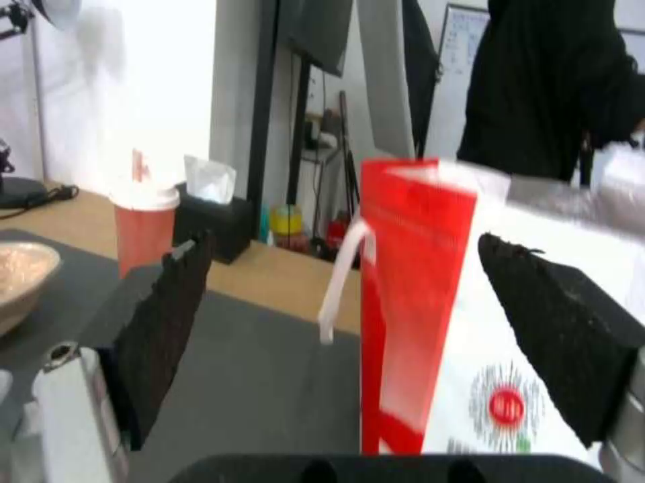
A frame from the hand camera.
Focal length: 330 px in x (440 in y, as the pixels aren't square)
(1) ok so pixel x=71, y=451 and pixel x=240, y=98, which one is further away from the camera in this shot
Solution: It would be pixel x=240, y=98.
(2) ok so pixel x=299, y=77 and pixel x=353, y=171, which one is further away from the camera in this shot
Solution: It would be pixel x=353, y=171.
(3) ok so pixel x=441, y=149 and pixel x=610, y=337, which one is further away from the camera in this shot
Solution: It would be pixel x=441, y=149.
